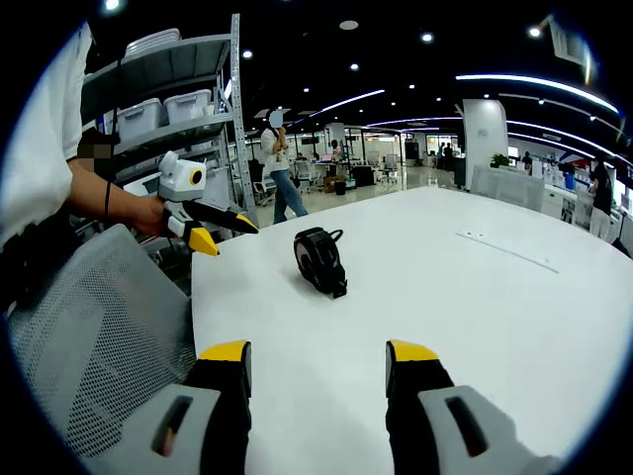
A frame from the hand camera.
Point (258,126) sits 499.9 centimetres from the camera.
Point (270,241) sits 52.6 centimetres from the camera.
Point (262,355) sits 21.0 centimetres from the camera.
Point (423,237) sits 44.3 centimetres from the camera.
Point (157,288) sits 24.8 centimetres from the camera.
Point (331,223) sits 60.6 centimetres from the camera.
